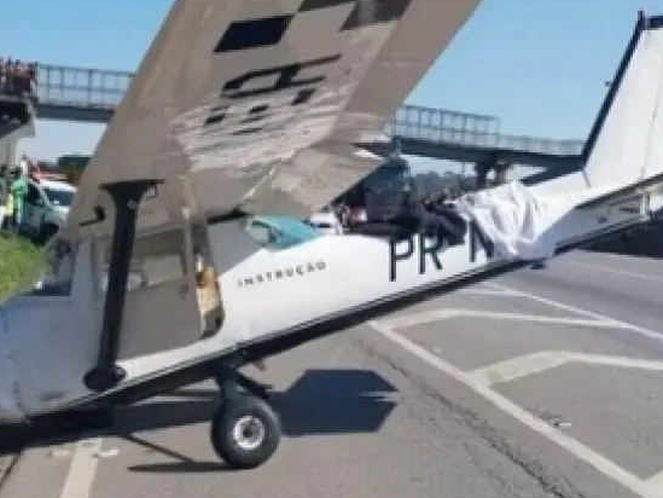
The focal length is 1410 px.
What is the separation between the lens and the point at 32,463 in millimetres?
9215

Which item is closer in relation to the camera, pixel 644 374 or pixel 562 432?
pixel 562 432

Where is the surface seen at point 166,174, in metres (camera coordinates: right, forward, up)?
(-1.00, 8.46, 0.45)

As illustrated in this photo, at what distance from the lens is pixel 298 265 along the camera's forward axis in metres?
10.1

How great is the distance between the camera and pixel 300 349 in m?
15.1

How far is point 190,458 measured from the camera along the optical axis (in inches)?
365

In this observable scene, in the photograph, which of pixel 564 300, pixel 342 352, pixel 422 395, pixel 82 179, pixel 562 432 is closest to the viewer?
pixel 82 179

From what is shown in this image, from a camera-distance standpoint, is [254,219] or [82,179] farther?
[254,219]

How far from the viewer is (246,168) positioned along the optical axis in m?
8.94

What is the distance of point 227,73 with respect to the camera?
6.58 meters

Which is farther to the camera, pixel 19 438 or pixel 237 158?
pixel 19 438

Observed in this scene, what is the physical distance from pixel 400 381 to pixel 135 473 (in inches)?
168

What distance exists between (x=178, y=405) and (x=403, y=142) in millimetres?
58384

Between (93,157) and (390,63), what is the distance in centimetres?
176

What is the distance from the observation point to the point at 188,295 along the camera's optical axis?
954 cm

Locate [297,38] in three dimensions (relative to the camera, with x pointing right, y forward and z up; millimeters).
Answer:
(-154, 6408, 954)

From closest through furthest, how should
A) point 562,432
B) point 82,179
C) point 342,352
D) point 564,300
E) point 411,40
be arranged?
1. point 411,40
2. point 82,179
3. point 562,432
4. point 342,352
5. point 564,300

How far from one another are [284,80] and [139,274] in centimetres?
278

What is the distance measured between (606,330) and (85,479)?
9887mm

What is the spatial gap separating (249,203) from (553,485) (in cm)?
314

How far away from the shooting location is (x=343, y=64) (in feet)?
23.2

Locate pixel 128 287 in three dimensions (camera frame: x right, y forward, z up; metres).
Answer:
(-1.36, 9.40, -0.25)

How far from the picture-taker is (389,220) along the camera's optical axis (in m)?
11.1
